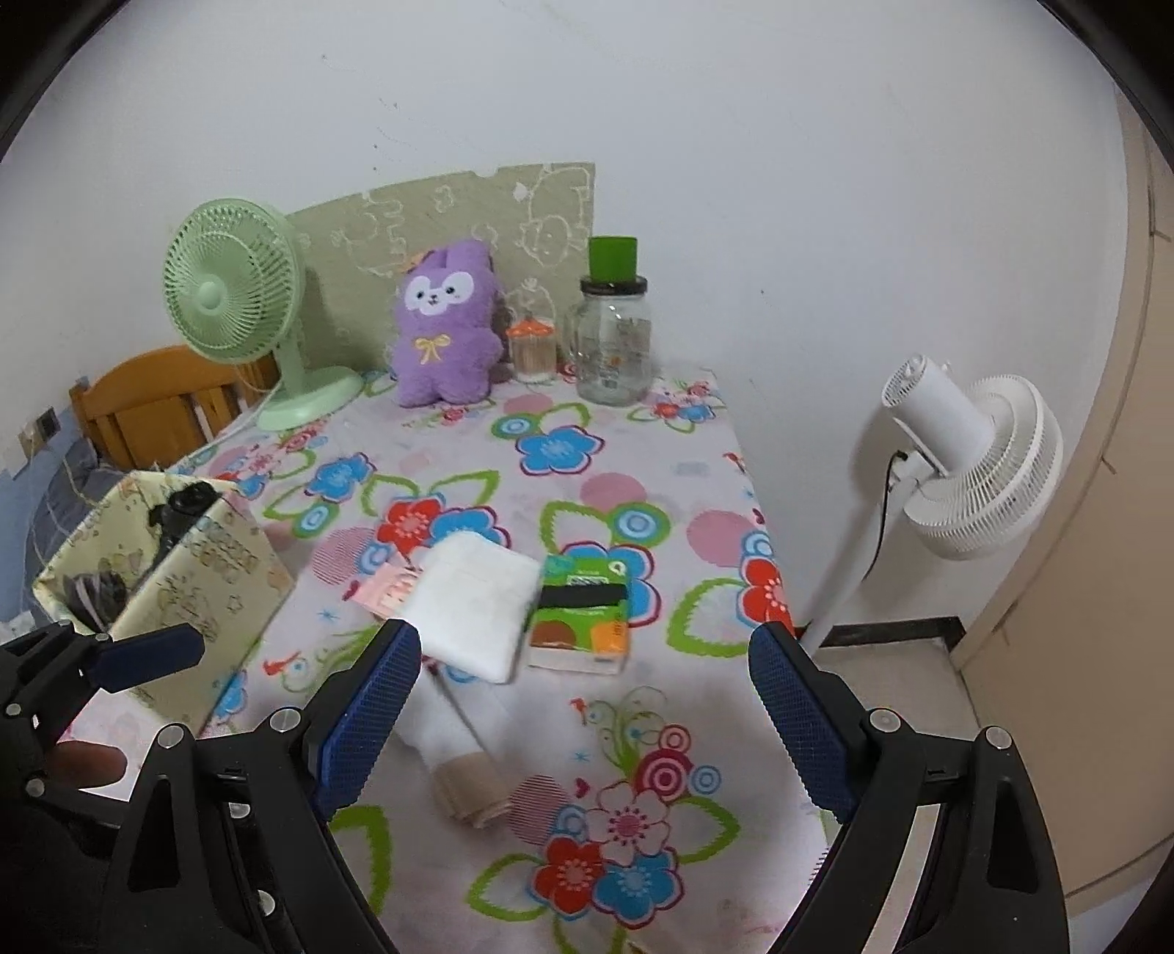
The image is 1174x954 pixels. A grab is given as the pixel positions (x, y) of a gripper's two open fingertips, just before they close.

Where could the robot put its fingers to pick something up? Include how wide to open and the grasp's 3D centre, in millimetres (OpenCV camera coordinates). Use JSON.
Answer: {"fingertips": [[531, 607], [638, 619]], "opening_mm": 66, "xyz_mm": [0, 68, 270]}

